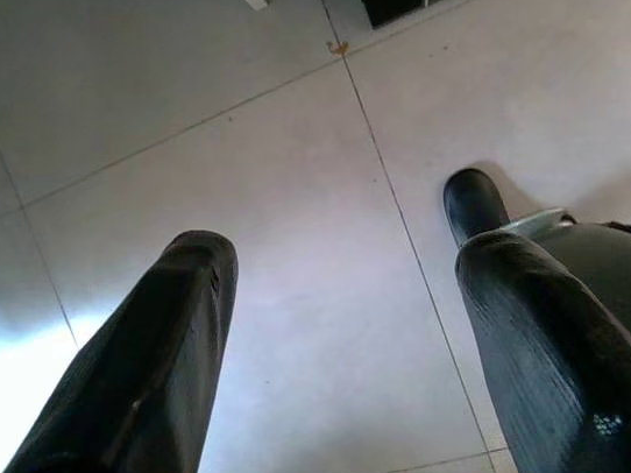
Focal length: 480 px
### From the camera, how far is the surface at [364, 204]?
25.2 in

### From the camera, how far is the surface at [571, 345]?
2.4 in

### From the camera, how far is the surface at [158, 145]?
26.5 in

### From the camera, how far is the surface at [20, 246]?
29.6 in

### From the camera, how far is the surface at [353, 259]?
25.6 in

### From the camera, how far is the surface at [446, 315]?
24.8 in

